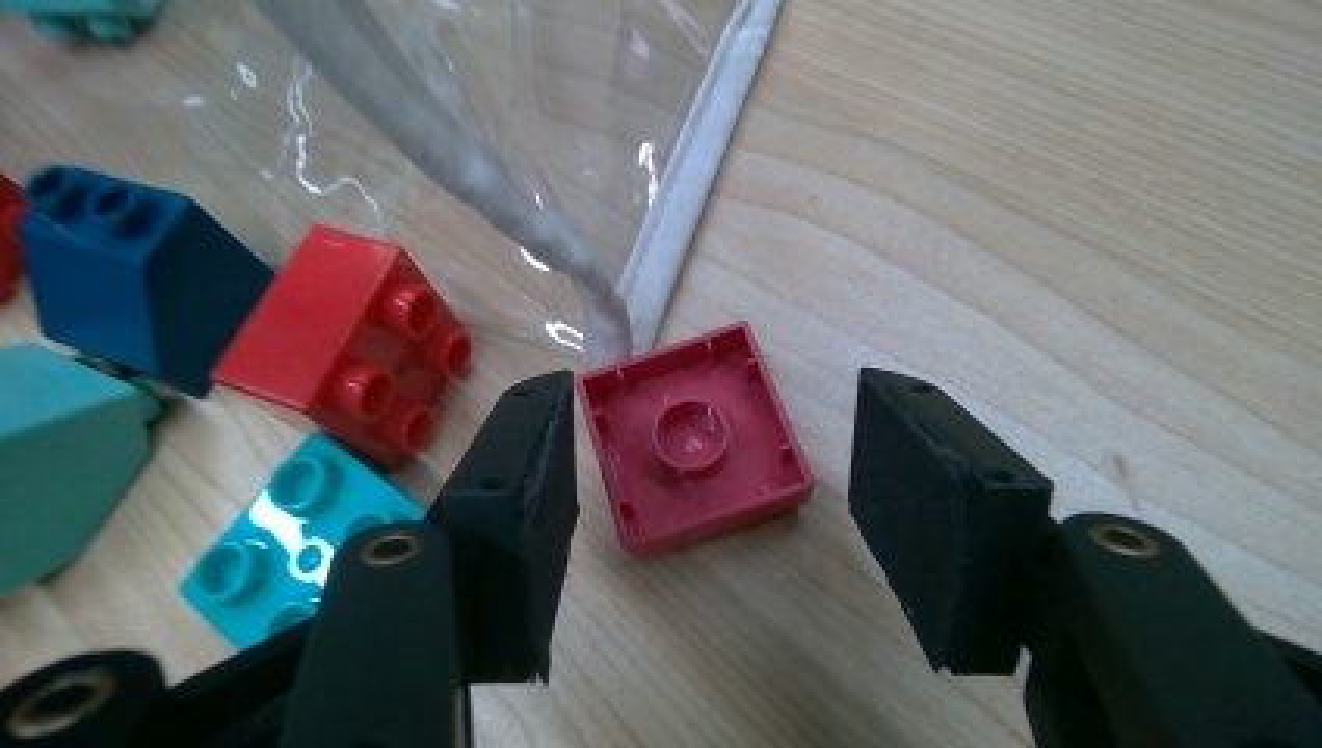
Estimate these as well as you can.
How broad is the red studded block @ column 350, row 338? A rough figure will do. Approximately 4 centimetres.
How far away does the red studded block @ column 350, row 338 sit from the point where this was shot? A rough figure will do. About 11 centimetres.
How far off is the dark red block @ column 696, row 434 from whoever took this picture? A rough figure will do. Approximately 12 centimetres.
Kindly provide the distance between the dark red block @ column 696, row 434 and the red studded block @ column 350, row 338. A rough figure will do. Looks like 6 centimetres.
